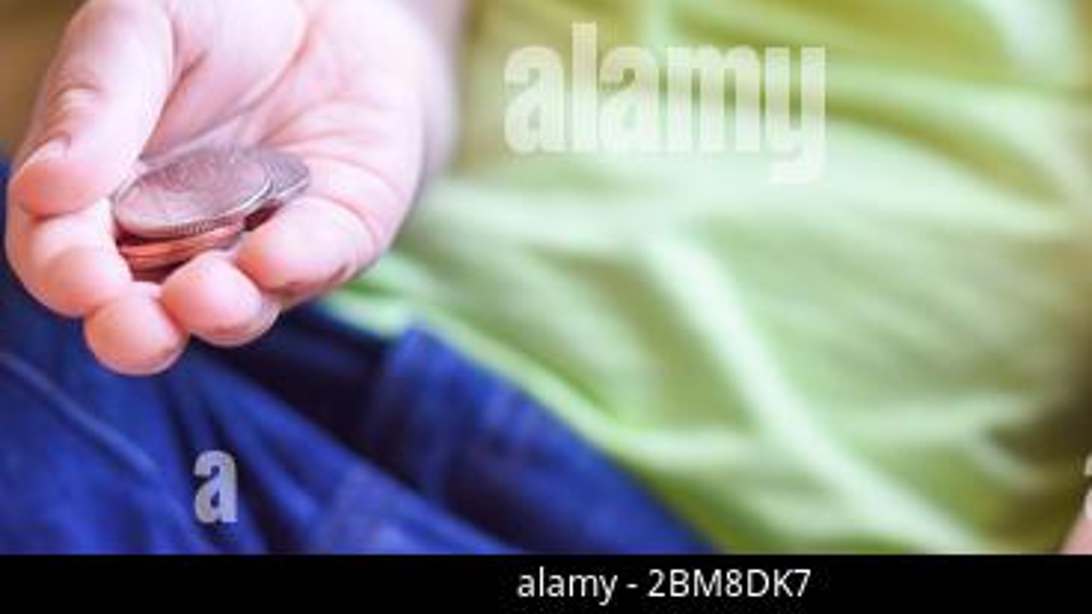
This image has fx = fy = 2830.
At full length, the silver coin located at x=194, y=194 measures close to 2.4 centimeters.
